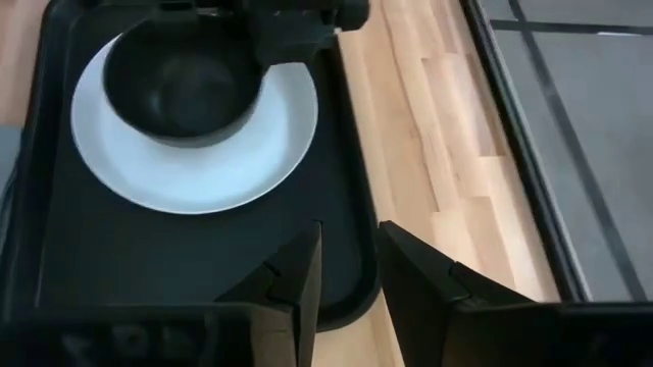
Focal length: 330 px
Would lifting the tray near (98, 251) straight up in the picture leave it on the right side of the image? Answer: no
In a horizontally flipped, selfie-style version of this photo, is the plate near (180, 179) on the left or right? Answer: right
